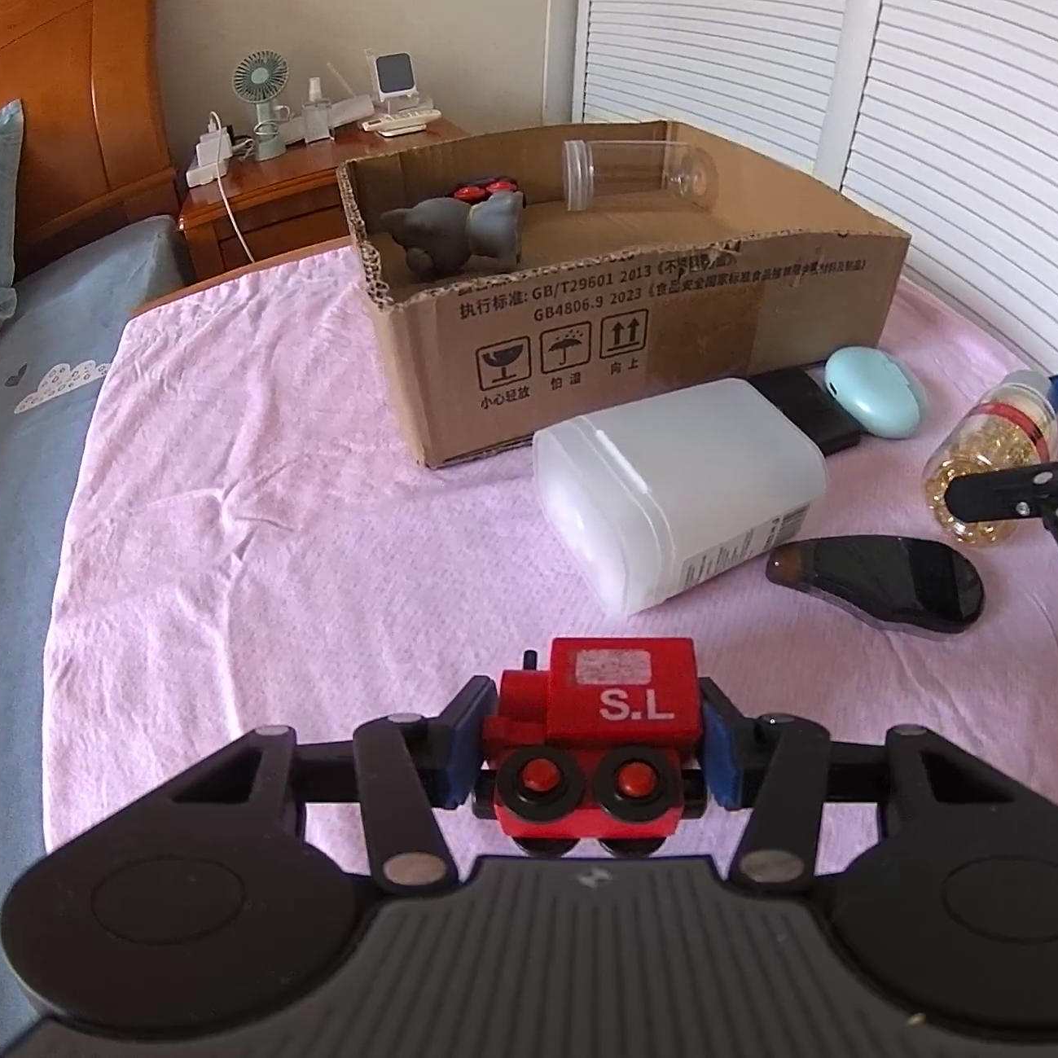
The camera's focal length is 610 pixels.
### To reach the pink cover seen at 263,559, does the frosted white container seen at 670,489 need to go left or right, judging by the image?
left

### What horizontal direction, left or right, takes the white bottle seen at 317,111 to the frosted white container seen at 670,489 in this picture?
right

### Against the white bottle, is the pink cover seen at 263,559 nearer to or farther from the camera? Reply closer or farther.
closer

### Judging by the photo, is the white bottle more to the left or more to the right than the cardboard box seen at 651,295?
left

